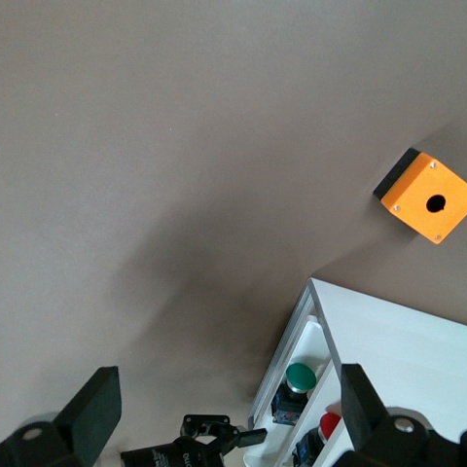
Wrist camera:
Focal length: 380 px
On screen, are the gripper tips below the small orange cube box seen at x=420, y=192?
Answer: yes
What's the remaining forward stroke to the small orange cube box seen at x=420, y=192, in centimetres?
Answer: 25.1
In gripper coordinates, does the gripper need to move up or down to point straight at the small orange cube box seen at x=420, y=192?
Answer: up
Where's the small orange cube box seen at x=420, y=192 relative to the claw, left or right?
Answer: right
